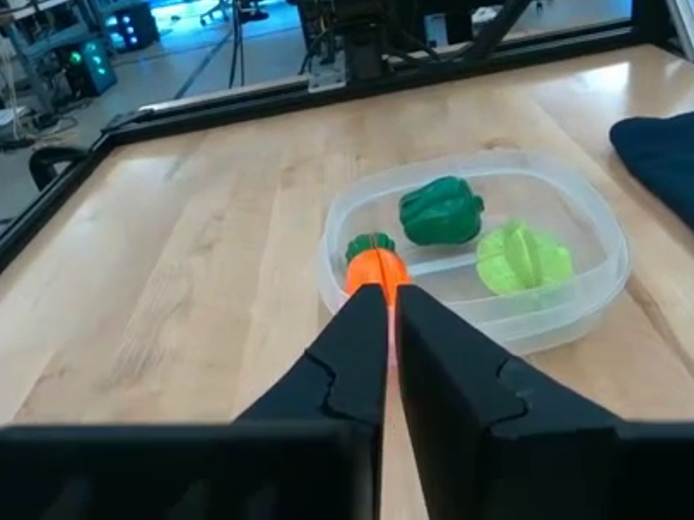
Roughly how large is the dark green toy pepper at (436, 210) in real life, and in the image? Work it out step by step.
Physical size ≈ 5.6 cm
Opposite edges: (400, 213), (482, 208)
Size in pixels = √((482 − 400)² + (213 − 208)²) = 82 px
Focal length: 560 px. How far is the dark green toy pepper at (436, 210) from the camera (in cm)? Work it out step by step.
Distance from the camera = focal length × physical size ÷ size in pixels = 560 × 5.6 ÷ 82 = 38.2 cm
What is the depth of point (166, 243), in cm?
49.5
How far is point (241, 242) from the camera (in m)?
0.47
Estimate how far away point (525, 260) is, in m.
0.32
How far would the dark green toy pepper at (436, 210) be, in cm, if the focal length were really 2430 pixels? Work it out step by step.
Distance from the camera = focal length × physical size ÷ size in pixels = 2430 × 5.6 ÷ 82 = 166.0 cm
